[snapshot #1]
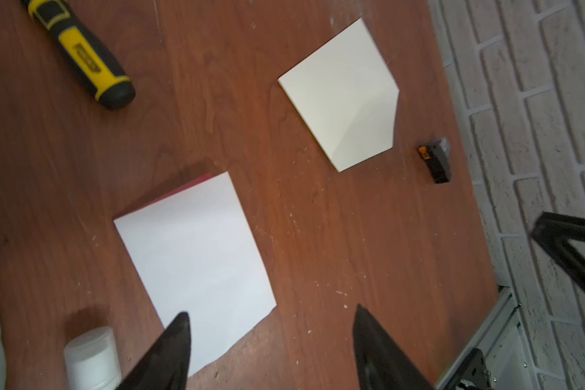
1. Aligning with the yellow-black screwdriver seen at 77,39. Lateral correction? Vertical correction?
127 millimeters left / 84 millimeters up.
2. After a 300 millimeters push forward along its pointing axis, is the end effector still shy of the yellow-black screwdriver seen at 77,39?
No.
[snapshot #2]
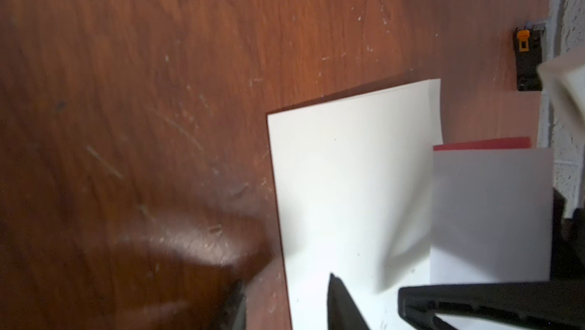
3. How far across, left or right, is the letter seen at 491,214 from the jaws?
101 millimeters right.
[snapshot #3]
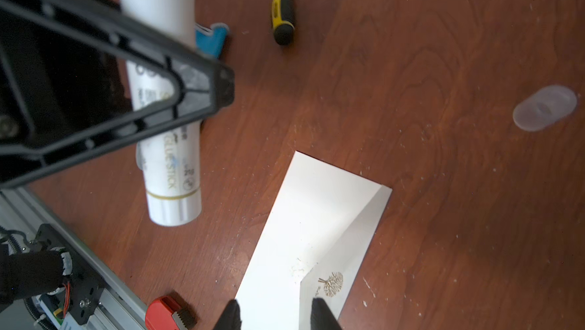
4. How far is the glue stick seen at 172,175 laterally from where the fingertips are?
43 millimeters left.
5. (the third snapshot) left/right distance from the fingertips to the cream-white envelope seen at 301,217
32 millimeters right.
